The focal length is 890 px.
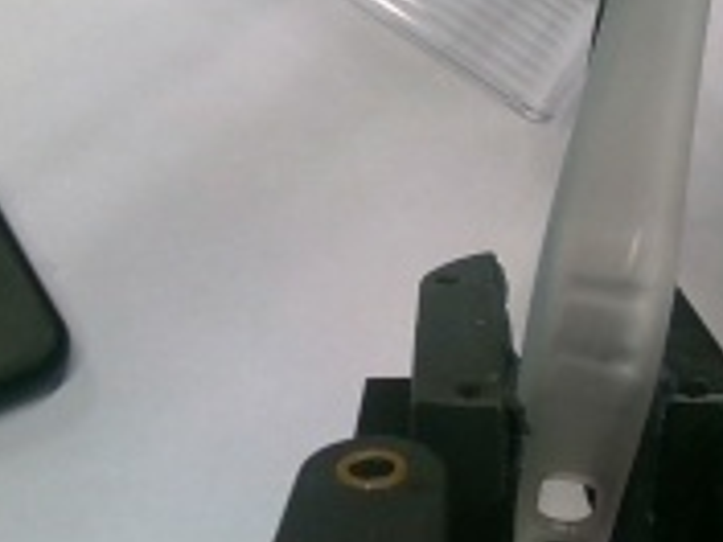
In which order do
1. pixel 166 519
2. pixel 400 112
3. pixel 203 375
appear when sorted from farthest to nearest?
pixel 400 112 > pixel 203 375 > pixel 166 519

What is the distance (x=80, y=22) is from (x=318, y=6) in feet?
0.28

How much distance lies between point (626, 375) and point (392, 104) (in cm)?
25.1

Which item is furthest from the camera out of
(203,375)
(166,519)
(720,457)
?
(203,375)

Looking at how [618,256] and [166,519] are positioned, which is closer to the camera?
[618,256]

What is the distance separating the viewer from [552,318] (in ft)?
0.26

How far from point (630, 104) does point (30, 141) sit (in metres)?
0.21

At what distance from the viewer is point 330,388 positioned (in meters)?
0.25

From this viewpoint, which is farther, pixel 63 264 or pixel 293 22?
pixel 293 22

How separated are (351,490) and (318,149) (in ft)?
0.77

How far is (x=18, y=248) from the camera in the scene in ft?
0.78

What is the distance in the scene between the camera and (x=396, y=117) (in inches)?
12.50

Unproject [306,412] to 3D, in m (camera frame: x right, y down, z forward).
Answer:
(-0.015, 0.039, 0.246)

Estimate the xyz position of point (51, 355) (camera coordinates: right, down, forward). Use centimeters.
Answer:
(-7.5, 2.1, 22.4)

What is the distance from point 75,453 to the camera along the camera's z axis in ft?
0.73

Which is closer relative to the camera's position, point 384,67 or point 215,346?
point 215,346

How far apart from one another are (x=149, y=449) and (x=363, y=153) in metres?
0.12

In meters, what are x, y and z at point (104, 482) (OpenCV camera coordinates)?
(-0.062, 0.052, 0.220)

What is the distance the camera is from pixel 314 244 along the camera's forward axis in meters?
0.28

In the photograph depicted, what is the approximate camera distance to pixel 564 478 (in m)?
0.08

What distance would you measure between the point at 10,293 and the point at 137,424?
45 mm

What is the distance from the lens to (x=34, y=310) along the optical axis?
22.8cm

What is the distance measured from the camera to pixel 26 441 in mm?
220
